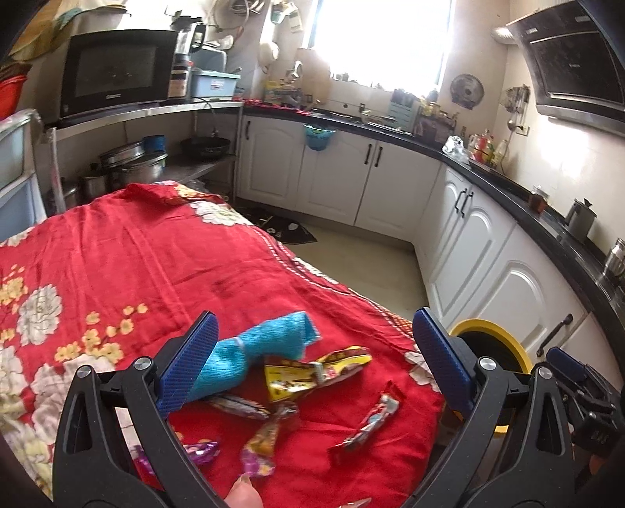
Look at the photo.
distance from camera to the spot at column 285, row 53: 144 centimetres
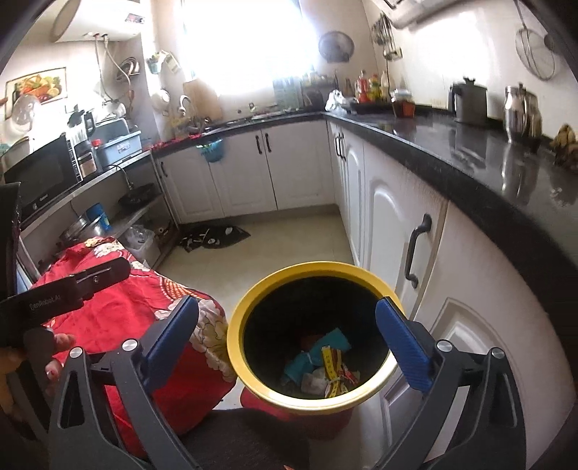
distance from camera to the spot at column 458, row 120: 50 centimetres
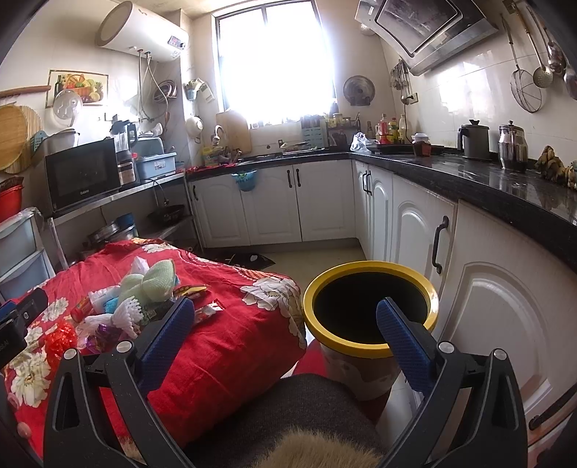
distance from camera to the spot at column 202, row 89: 180 centimetres
